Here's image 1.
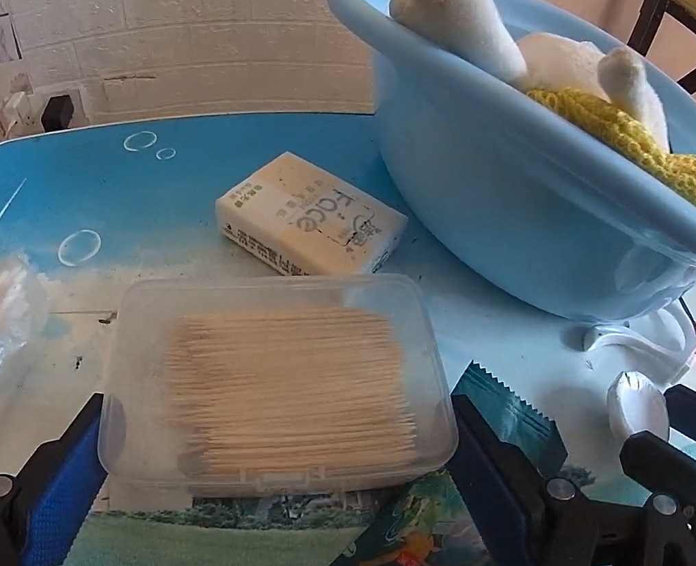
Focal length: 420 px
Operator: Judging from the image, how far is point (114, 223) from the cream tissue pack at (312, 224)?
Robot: 9 cm.
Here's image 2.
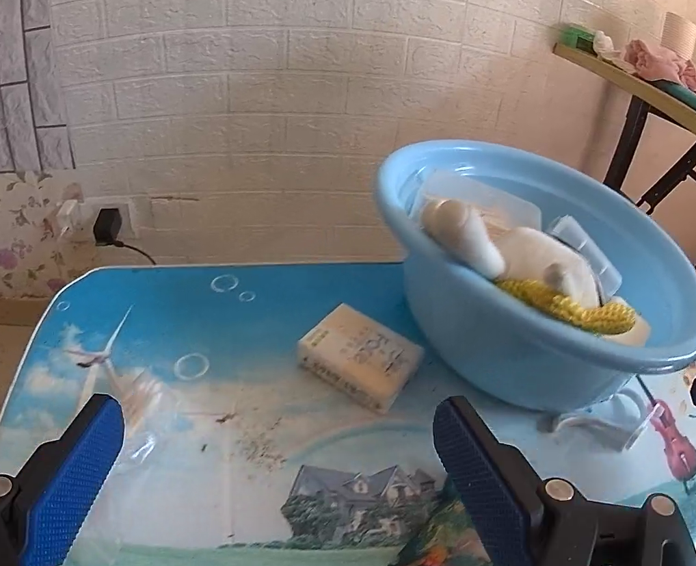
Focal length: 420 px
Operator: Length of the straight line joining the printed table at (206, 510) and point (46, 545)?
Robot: 13 cm.
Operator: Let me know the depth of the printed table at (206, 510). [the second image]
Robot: 17 cm.
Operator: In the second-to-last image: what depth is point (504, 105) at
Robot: 9 cm.
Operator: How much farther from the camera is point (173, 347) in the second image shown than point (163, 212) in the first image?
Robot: 7 cm.
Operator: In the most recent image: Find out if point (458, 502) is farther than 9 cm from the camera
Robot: Yes.
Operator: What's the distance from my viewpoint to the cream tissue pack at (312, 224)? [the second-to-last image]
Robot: 15 cm.
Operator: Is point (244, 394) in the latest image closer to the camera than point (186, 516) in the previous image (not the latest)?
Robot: No.
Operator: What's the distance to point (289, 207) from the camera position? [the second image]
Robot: 78 cm.
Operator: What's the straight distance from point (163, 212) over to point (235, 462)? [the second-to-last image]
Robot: 13 cm.
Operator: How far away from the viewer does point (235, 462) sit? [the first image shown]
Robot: 9 cm.
